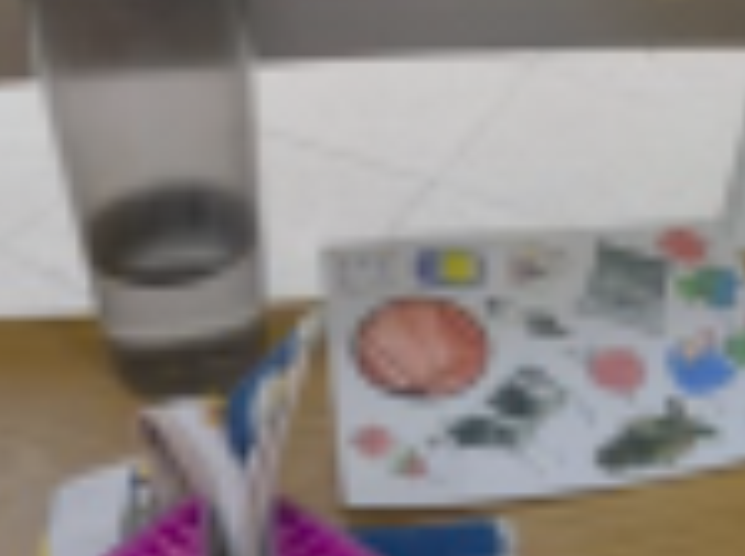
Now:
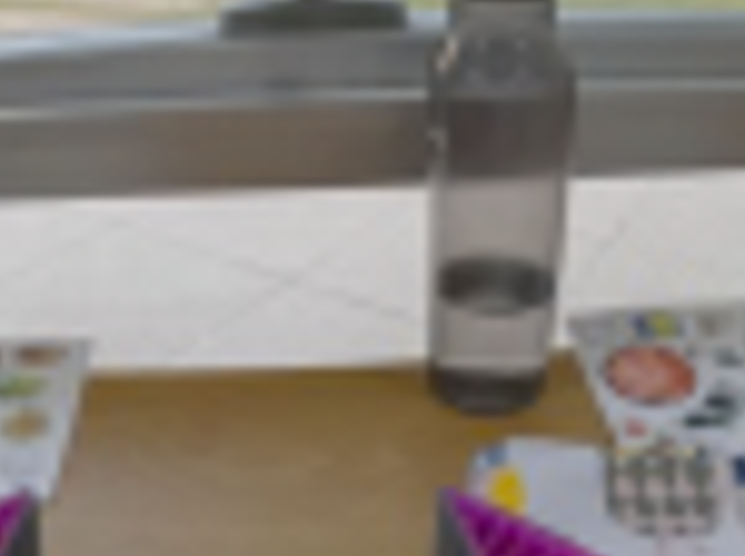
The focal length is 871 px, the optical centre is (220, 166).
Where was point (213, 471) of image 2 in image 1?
out of view
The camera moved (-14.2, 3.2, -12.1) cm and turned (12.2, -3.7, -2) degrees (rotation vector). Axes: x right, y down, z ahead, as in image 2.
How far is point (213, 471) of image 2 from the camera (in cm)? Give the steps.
Same point in image 1: out of view, so can't triangulate
Estimated depth ≈ 41.6 cm
